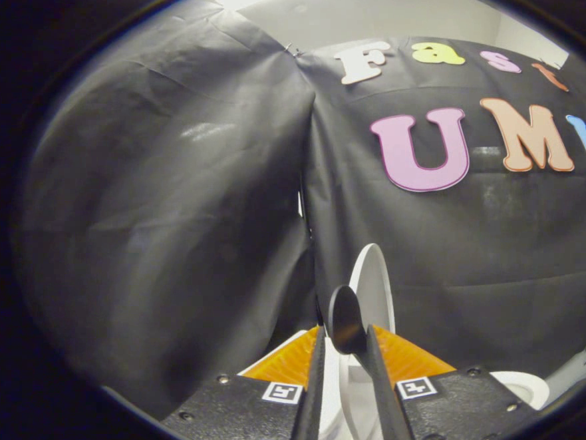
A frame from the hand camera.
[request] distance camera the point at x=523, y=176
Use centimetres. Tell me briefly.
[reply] Maybe 31.8 cm.
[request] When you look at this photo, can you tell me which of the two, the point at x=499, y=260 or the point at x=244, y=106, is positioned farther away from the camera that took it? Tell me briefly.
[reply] The point at x=244, y=106 sits farther back.
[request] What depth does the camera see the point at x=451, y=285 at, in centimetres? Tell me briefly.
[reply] Its depth is about 40.3 cm.
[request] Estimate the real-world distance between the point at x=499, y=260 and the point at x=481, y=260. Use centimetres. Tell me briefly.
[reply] Estimated: 5.4 cm.
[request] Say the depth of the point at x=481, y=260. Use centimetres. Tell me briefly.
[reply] Roughly 36.9 cm from the viewpoint.
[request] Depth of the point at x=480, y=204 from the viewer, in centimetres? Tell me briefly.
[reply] The camera is 39.4 cm from the point at x=480, y=204.
